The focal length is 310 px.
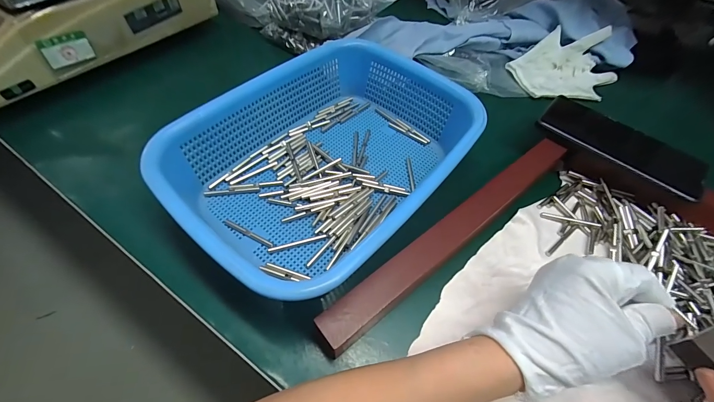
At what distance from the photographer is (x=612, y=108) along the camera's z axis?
0.569m

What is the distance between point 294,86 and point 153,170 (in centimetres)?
17.2

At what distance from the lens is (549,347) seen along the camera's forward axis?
181mm

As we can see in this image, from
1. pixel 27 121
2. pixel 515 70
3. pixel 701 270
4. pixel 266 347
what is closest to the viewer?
pixel 266 347

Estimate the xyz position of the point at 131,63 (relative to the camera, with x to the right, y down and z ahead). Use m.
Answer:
(-0.323, -0.197, 0.442)

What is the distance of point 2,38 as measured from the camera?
0.312 m

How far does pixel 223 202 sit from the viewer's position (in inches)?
12.02

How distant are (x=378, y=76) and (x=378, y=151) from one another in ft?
0.313

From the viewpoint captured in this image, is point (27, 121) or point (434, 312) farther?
point (27, 121)

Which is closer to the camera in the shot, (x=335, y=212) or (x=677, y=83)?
(x=335, y=212)

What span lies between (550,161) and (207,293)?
0.362 m

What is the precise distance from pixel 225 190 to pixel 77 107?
0.899 feet

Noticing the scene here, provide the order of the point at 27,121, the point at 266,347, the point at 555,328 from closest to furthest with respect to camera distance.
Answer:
the point at 555,328, the point at 266,347, the point at 27,121

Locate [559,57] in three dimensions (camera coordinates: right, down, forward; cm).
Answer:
(30.4, -21.5, 46.2)

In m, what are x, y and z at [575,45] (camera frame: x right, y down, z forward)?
(0.323, -0.229, 0.456)

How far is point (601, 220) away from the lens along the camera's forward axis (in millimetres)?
315

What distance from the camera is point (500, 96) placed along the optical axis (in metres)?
0.435

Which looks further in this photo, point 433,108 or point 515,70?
point 515,70

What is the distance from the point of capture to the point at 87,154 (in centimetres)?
36.6

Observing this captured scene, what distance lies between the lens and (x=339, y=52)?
1.179 ft

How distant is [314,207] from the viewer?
1.000 feet

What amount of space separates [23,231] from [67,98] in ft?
3.956

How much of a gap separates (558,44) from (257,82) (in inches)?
17.44
